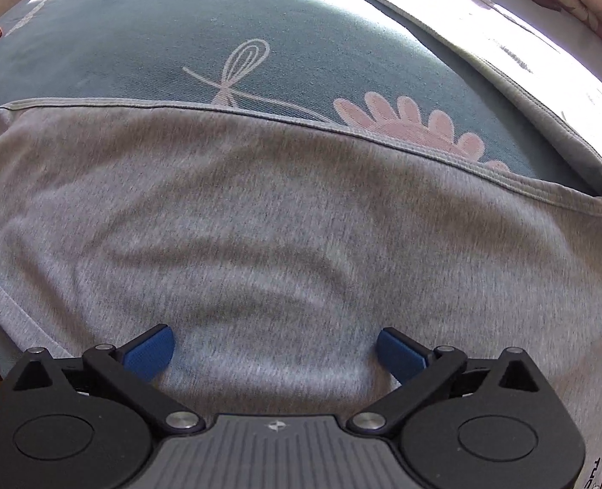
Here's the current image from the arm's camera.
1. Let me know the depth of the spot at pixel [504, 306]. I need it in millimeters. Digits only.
146
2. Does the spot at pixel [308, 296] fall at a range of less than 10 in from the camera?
Yep.
